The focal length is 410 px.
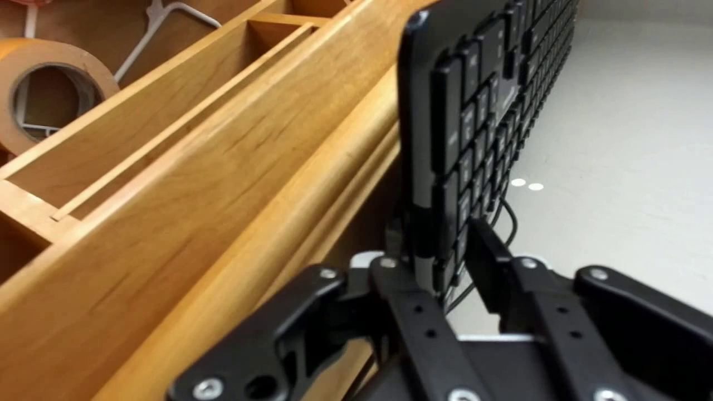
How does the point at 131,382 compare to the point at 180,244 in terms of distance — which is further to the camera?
the point at 180,244

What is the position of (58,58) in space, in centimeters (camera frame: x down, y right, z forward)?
(-13.3, -27.9, 37.9)

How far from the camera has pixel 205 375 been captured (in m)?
0.082

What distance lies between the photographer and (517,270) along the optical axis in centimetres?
12.3

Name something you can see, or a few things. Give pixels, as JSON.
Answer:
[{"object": "keyboard", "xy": [473, 128]}]

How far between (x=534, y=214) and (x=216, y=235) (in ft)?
1.348

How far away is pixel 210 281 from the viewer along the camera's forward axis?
13.7cm

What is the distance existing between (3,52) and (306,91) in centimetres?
32.7

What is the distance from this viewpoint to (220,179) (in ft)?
0.539

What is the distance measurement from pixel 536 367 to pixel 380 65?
7.70 inches

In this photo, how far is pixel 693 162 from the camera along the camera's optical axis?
49.3 centimetres

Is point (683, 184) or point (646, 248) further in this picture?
point (683, 184)

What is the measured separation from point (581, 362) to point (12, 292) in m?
0.148

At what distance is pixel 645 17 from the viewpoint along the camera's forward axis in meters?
0.721

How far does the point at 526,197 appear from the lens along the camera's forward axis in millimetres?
499

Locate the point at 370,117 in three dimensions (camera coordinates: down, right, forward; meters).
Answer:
(-0.039, 0.005, 0.187)

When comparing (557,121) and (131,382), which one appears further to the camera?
(557,121)

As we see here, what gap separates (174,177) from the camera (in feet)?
0.493
